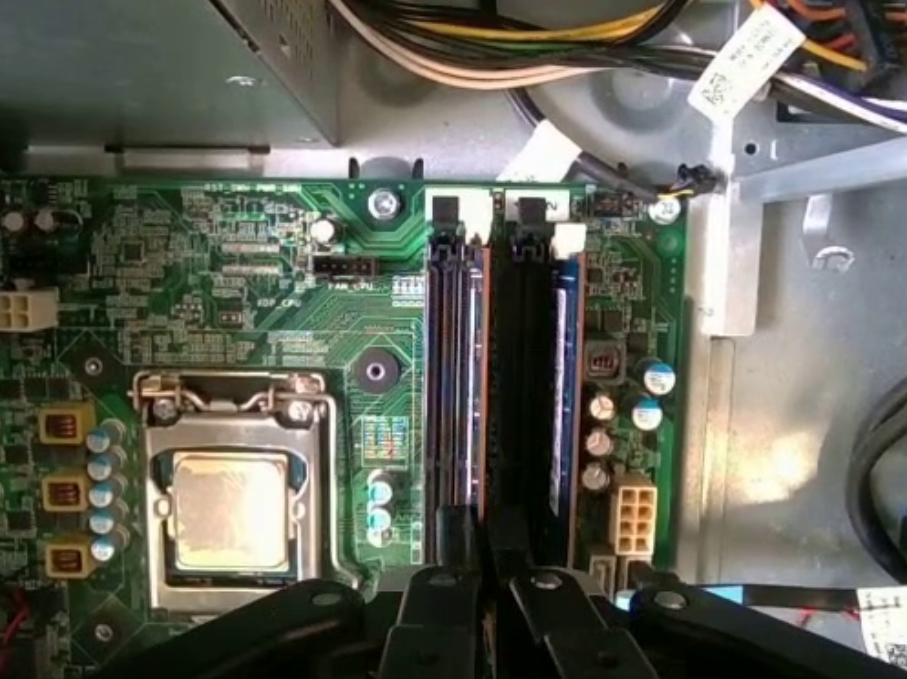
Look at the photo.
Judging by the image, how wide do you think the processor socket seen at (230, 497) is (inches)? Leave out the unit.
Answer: 1.2
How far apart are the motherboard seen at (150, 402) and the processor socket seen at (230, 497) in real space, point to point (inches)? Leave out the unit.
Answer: 1.3
